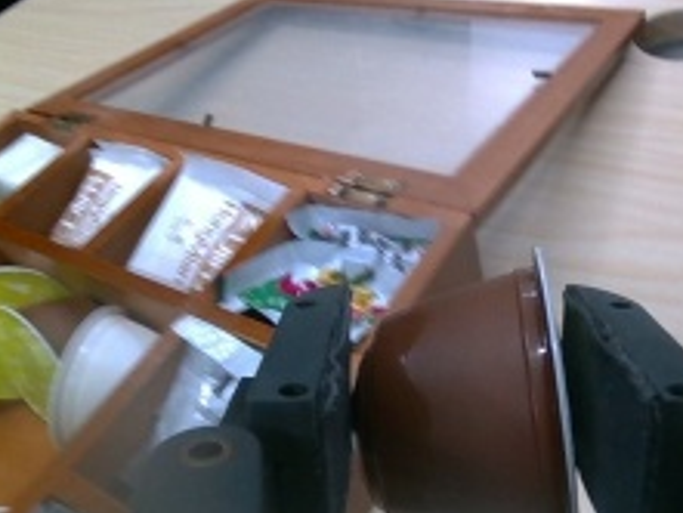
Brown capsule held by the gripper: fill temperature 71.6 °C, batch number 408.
<question>Compare the depth of the spot at (292, 78) and the brown coffee capsule seen at (471, 418). Which is farther? Reply in plain English.</question>
<answer>That's the spot at (292, 78).</answer>
<question>From where the camera sits, does the spot at (171, 409) lie nearer than the spot at (480, 307)? Reply YES or NO.</question>
<answer>NO</answer>
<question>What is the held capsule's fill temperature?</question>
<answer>The held capsule's fill temperature is 71.6 °C.</answer>
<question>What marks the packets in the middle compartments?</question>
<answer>Brown printed lettering</answer>
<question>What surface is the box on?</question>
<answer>A light wood-grain tabletop</answer>
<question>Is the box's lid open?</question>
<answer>Yes, the lid is open.</answer>
